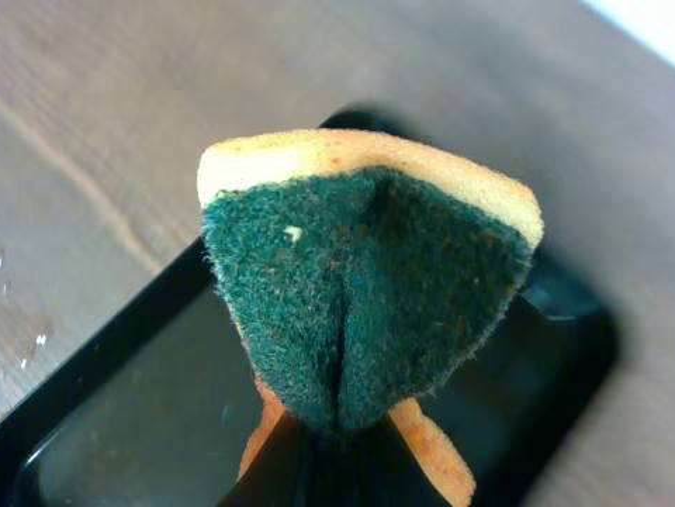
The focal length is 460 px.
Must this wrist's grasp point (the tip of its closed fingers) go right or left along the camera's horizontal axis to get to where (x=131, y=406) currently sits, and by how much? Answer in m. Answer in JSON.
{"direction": "left", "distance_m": 0.102}

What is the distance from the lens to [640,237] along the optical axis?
278 mm

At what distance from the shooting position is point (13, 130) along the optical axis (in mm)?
271

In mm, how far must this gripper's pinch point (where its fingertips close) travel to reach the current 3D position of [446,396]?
161

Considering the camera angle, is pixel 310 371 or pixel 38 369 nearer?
pixel 310 371

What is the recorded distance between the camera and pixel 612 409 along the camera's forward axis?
247 mm

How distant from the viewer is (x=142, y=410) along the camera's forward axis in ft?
0.744

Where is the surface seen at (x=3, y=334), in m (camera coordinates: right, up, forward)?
(-0.176, -0.043, 0.237)

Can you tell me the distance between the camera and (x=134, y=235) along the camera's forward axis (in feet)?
0.844

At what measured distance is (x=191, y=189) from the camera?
26.8cm

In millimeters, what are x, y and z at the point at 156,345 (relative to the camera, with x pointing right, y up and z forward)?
(-94, -48, 236)

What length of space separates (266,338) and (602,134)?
1.004 feet

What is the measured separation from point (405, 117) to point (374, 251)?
0.239 meters

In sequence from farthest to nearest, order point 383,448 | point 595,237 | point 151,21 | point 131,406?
1. point 151,21
2. point 595,237
3. point 131,406
4. point 383,448

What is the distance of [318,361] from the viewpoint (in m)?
0.073

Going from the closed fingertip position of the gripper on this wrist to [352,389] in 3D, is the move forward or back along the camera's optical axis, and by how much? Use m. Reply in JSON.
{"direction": "back", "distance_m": 0.022}

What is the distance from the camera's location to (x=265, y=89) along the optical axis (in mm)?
292

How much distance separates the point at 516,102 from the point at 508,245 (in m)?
0.270

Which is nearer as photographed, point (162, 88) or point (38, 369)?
point (38, 369)

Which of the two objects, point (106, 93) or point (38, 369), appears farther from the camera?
point (106, 93)

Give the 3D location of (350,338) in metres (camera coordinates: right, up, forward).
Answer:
(0.002, -0.014, 0.074)

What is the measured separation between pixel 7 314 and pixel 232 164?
0.236 meters

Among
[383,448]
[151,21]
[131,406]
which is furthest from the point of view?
[151,21]

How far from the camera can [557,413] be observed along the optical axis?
24.1 cm

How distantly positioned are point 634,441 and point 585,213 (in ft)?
0.430

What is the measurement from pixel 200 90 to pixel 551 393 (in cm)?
27.3

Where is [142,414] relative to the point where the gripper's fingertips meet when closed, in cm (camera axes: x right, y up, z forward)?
(-9.6, -4.7, 13.1)
